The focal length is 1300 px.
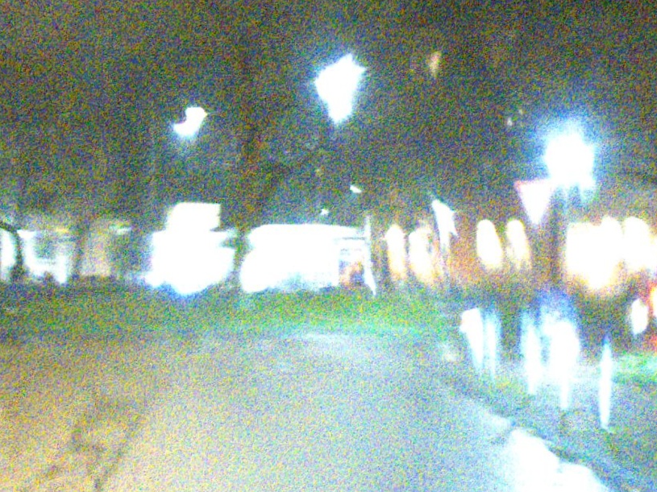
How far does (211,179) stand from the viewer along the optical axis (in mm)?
31891

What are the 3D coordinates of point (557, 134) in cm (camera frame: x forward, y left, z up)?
(2298, -406, 190)

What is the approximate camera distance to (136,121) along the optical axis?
31.7 metres

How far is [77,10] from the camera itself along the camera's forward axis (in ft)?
119

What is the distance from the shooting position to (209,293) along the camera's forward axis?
3195 centimetres

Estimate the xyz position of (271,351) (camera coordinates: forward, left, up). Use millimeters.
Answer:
(31817, 1397, -2464)

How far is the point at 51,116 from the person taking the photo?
35.7 metres

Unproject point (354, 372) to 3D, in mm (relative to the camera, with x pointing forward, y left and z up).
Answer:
(18378, -369, -1703)

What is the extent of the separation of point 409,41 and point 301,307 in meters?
7.13

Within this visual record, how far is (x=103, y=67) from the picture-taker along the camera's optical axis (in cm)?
3410

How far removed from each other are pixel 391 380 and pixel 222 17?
20.0m

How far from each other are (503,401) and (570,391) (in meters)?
1.28

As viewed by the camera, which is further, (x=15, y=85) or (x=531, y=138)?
(x=15, y=85)

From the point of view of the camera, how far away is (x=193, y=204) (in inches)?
1256

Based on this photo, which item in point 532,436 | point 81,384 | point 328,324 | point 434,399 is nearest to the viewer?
point 532,436

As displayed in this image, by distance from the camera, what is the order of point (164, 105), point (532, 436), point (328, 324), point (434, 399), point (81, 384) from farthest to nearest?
point (164, 105), point (328, 324), point (81, 384), point (434, 399), point (532, 436)

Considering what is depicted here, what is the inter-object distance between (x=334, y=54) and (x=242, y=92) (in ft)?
8.52

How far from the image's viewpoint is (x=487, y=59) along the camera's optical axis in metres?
19.6

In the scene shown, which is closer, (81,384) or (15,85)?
(81,384)

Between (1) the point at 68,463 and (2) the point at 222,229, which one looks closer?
(1) the point at 68,463

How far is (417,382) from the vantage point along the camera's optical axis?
16959 mm

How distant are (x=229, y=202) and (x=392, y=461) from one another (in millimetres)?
22134

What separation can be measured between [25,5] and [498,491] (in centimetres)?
2638
